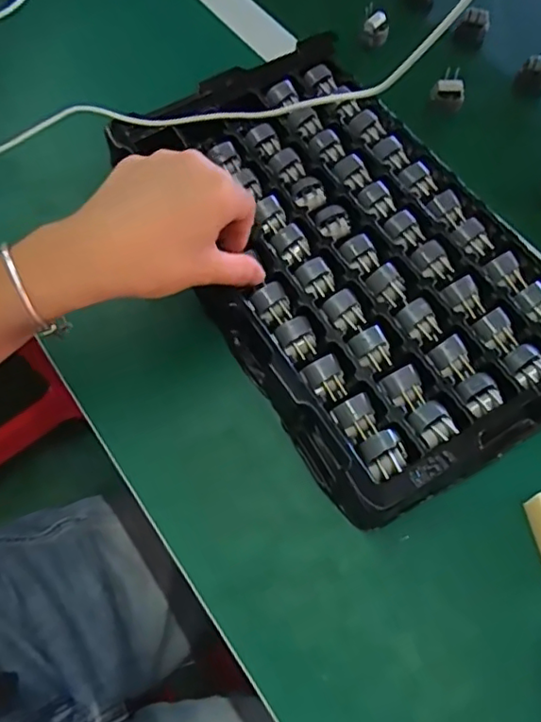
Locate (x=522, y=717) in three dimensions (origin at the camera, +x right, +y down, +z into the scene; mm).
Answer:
(132, 187, 296)

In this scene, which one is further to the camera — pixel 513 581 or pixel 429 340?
pixel 429 340

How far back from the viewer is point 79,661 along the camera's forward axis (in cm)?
42.7

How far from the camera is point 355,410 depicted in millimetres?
357

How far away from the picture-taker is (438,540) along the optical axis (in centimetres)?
34.0

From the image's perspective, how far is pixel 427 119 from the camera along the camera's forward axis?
518 mm

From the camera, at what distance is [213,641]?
567mm

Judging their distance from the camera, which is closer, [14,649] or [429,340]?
[429,340]

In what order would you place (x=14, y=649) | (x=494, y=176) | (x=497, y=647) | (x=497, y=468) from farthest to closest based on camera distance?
(x=494, y=176) → (x=14, y=649) → (x=497, y=468) → (x=497, y=647)

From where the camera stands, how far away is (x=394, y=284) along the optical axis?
0.400m

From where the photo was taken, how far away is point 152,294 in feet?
1.097

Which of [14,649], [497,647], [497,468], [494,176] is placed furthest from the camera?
[494,176]

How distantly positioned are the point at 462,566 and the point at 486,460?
67 millimetres

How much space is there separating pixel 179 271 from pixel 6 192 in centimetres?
24.6

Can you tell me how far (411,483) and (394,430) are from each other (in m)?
0.036

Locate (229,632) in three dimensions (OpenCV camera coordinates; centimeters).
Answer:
(-2.3, 15.5, 32.9)

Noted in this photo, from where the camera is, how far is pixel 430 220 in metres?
0.421

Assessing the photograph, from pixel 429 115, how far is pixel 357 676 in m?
0.449

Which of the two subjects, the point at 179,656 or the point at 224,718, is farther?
the point at 179,656

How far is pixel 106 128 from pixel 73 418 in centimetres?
70.3

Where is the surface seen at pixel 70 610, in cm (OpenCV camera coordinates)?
(-15.8, 19.8, 46.2)

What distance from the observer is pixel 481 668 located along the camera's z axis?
308 millimetres

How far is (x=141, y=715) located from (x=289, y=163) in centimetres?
46.7
